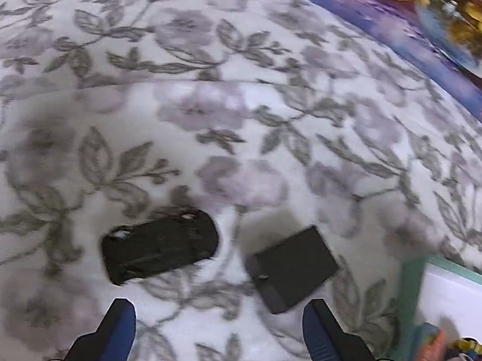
- Please estimate the real-world length of the small black toy car, taking its longest visible dimension.
- approx. 7.2 centimeters
- Ignore everything else; how wide is the small black toy car?
- approx. 3.2 centimeters
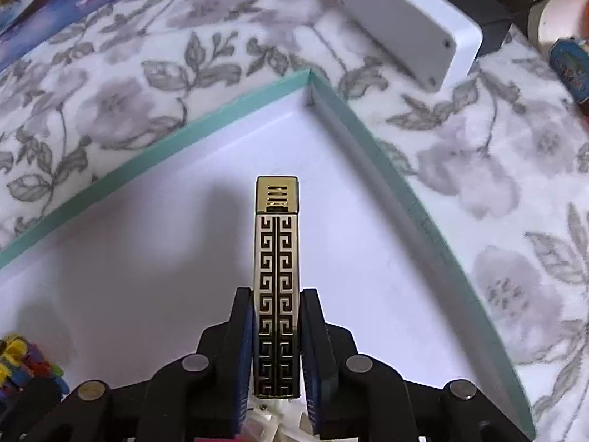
- Ignore everything else; how wide is the gold-patterned lighter?
- approx. 1.5 centimeters
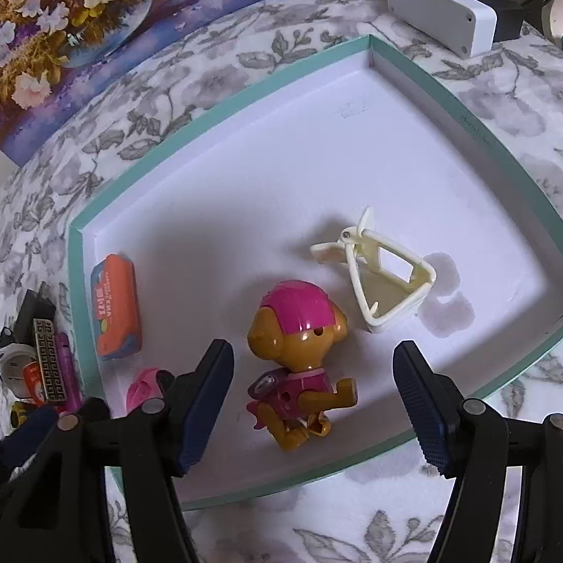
- Ignore everything else; how wide is the pink cap seen at 300,304?
- approx. 2.4 centimeters
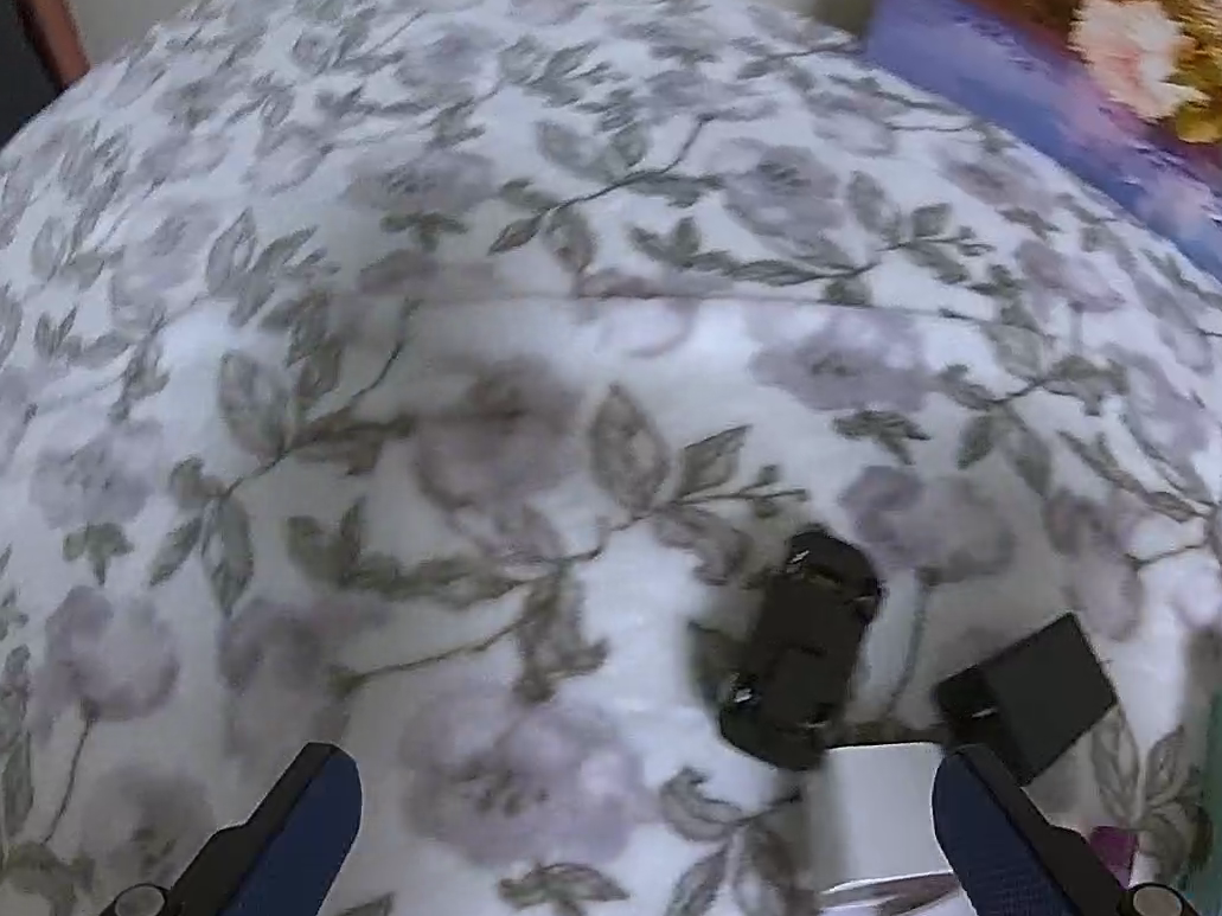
- Ignore everything else; how wide is the black toy car?
- approx. 3.2 centimeters
